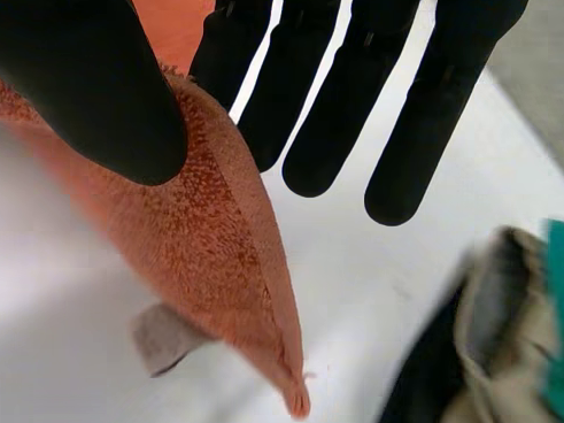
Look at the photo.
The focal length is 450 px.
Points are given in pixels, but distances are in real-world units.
What's the as-the-crow-flies distance from the spot at pixel (341, 221) to the spot at pixel (32, 310)?

about 226 millimetres

Can you tell how far the small label is from the camera?

about 262 millimetres

